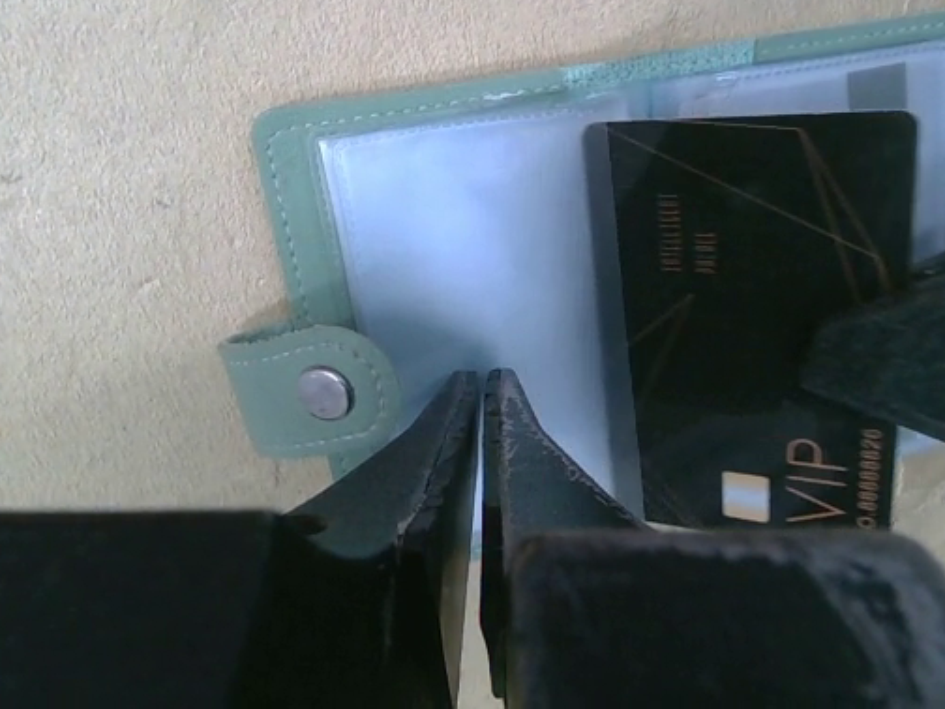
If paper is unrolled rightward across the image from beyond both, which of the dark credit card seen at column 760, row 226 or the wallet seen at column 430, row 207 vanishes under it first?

The wallet.

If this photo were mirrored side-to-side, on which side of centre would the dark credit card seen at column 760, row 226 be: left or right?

Left.

